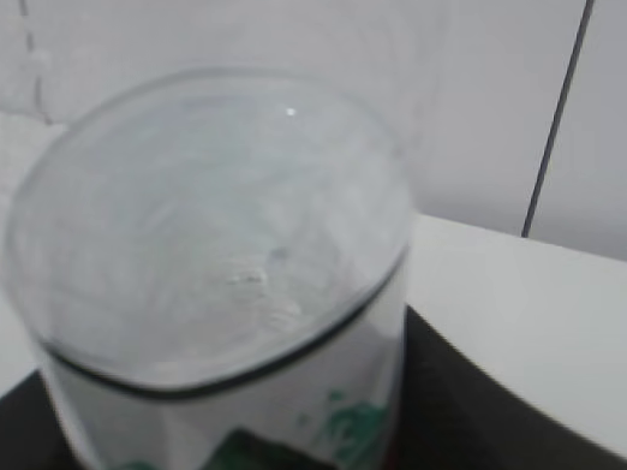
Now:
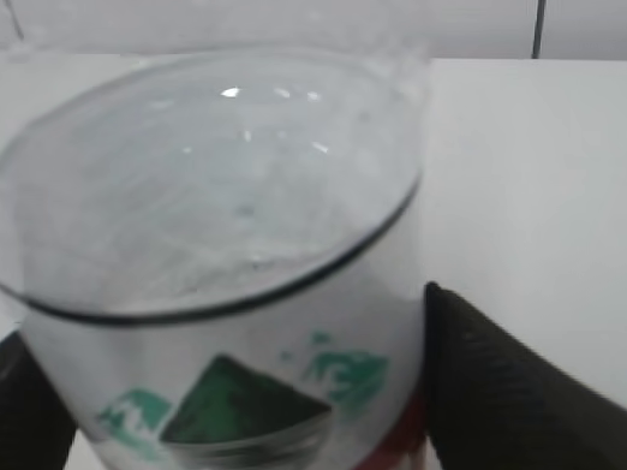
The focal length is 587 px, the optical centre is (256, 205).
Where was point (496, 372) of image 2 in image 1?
on the gripper
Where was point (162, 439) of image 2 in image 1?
moved
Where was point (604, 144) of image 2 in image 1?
[583, 343]
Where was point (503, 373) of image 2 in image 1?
on the gripper
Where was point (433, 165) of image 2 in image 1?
hidden
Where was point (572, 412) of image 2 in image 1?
on the gripper
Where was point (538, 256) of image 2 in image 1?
hidden
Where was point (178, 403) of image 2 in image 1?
moved
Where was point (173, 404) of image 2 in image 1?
moved
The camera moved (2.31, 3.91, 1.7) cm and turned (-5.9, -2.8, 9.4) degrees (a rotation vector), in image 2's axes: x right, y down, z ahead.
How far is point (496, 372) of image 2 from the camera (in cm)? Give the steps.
Match in image 1: it moves with the camera, so can't triangulate
Depth by eye ≈ 8.7 cm
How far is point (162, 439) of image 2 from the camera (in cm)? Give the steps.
Match in image 1: it moved, so can't triangulate
Depth by eye ≈ 7.8 cm
